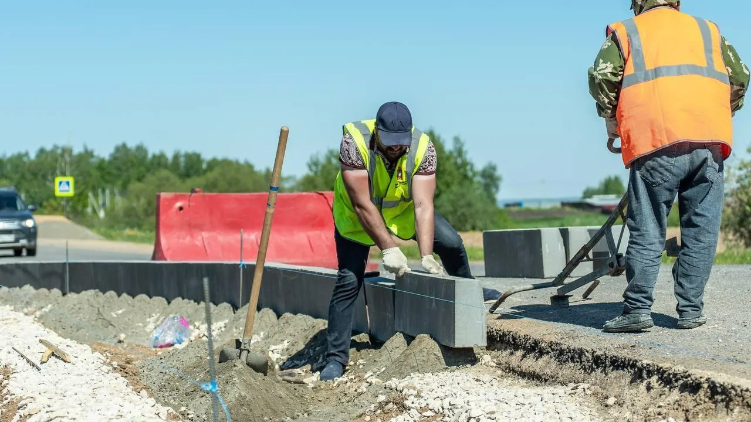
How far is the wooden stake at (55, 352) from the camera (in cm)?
686.7
